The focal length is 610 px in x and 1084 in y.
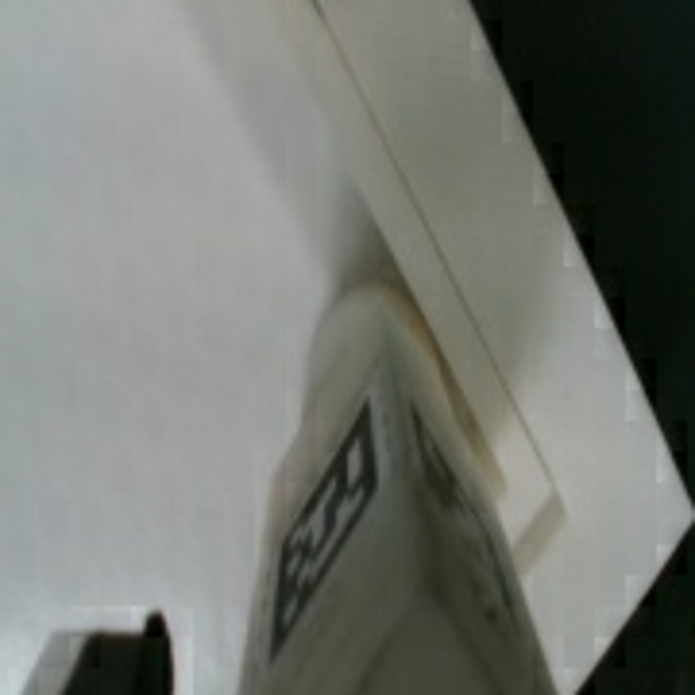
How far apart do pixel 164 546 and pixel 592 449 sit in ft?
0.331

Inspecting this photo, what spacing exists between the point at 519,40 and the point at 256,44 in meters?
0.059

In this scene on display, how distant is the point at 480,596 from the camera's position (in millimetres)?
70

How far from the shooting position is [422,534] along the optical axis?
0.064 m

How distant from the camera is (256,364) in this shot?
0.480ft

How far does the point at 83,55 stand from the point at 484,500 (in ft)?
0.328

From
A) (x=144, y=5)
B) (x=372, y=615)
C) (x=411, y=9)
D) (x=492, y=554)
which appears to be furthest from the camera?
(x=144, y=5)

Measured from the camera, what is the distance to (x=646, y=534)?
125 mm

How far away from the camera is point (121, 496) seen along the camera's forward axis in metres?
0.150

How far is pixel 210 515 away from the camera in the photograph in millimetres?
151

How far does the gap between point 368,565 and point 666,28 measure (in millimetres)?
112

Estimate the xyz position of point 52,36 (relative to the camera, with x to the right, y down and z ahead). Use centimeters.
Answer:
(-6.3, -3.7, 13.6)

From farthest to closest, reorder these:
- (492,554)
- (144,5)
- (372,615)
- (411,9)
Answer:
1. (144,5)
2. (411,9)
3. (492,554)
4. (372,615)

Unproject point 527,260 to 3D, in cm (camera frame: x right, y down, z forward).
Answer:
(3.5, -0.9, 11.6)

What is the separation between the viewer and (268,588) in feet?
0.313

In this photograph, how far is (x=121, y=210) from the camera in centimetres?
14.1

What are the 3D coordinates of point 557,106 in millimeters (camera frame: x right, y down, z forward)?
(49, -31, 139)

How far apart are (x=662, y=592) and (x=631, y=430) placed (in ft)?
0.170

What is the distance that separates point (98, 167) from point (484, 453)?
91 millimetres

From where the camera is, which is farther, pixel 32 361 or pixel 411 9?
pixel 32 361

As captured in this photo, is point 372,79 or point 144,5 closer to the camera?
point 372,79

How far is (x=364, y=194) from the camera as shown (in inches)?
4.53
